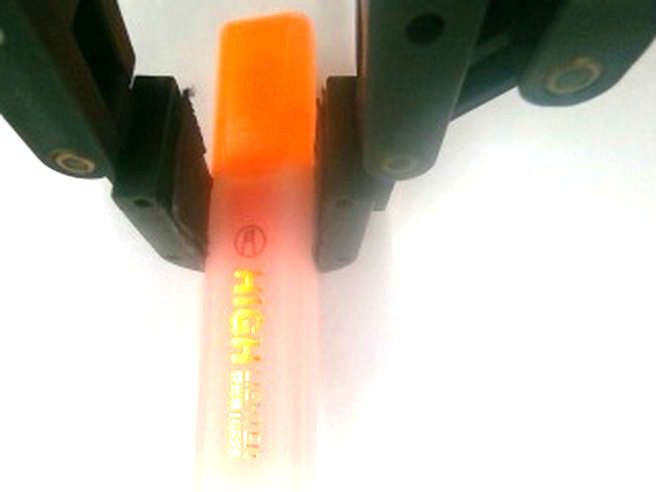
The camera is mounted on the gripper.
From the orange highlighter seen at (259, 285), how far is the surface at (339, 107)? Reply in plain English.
Taking depth into account, the orange highlighter seen at (259, 285) and the surface at (339, 107) are 3.5 cm apart.
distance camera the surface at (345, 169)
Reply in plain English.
The z-distance from the camera to the surface at (345, 169) is 7.3 cm.
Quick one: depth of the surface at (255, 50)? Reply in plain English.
Measured from the camera, the surface at (255, 50) is 10.1 cm away.
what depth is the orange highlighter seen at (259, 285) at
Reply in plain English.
The orange highlighter seen at (259, 285) is at a depth of 8.2 cm.
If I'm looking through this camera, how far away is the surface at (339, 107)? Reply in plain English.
From the look of it, the surface at (339, 107) is 7.6 cm from the camera.
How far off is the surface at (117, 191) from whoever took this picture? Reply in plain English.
Seen from the camera, the surface at (117, 191) lies at a depth of 6.9 cm.
